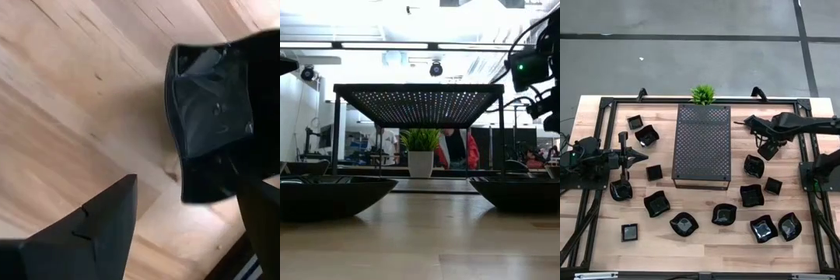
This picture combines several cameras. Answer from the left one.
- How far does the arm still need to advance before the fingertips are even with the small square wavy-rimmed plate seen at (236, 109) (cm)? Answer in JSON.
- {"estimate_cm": 5.7}
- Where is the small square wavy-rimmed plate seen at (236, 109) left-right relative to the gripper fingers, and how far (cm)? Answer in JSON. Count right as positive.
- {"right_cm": 3.3}
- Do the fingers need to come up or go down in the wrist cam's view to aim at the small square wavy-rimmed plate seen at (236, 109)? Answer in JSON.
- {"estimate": "up"}
